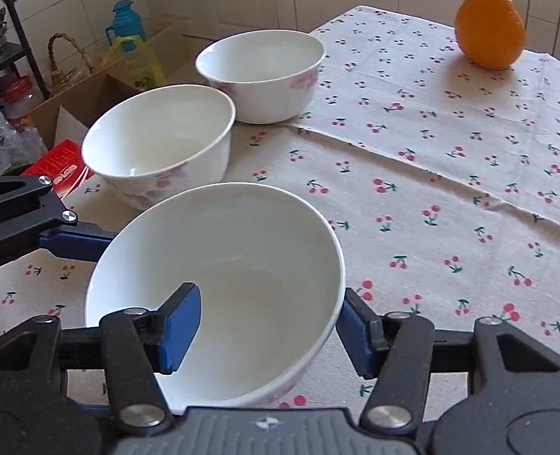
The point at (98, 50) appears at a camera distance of one hundred fifty-nine centimetres.
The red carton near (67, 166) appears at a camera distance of fifty-nine centimetres.
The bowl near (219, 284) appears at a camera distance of eighteen centimetres.
